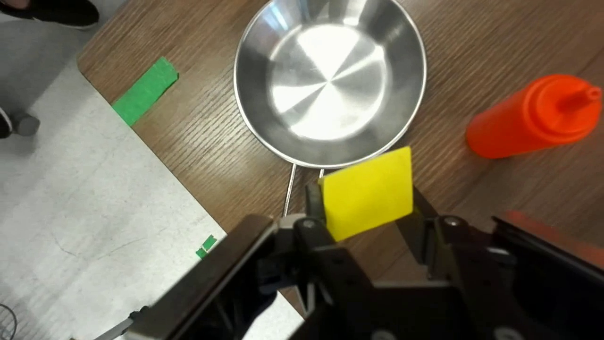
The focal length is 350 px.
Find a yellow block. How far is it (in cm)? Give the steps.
Pixel: (365, 191)
Endpoints: (359, 163), (382, 225)
Span in pixels = √((382 - 359)² + (225 - 163)²) = 66 px
Actual span ≈ 3.0 cm
Distance from the camera = focal length · actual span / span in pixels = 350 · 3.0 / 66 = 15.9 cm
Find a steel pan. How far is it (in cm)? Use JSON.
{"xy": [330, 84], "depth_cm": 27.0}
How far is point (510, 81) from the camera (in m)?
0.261
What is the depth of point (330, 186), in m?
0.145
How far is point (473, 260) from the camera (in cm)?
9.8
